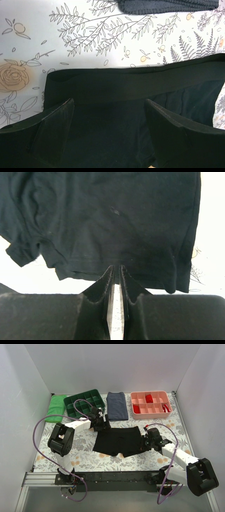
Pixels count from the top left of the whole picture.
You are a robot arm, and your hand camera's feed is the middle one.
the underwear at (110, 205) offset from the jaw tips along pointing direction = 4.7 centimeters
